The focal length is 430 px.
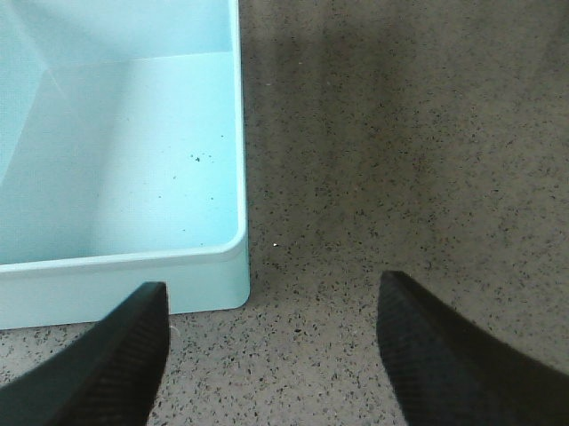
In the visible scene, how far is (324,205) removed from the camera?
1.195ft

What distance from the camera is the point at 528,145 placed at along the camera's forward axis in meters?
0.389

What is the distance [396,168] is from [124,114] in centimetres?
27.1

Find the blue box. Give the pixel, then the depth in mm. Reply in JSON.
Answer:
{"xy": [125, 284], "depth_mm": 252}

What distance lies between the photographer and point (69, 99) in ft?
1.494

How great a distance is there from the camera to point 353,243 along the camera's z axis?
1.121 feet

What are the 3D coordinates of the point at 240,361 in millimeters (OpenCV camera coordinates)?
(-30, 113, 293)

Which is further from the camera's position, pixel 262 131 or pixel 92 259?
pixel 262 131

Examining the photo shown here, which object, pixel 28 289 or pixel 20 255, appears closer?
pixel 28 289

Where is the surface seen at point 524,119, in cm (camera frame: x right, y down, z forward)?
(22.3, -6.9, 40.8)

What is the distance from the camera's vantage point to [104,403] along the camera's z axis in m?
0.073

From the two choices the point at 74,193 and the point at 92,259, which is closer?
the point at 92,259

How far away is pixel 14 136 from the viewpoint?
42.2cm

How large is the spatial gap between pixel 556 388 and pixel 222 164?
345 millimetres

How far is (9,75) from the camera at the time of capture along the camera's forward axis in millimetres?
425

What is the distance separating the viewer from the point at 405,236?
1.125ft

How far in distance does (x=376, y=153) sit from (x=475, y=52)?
18.2 cm

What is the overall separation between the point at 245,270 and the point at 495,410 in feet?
0.689
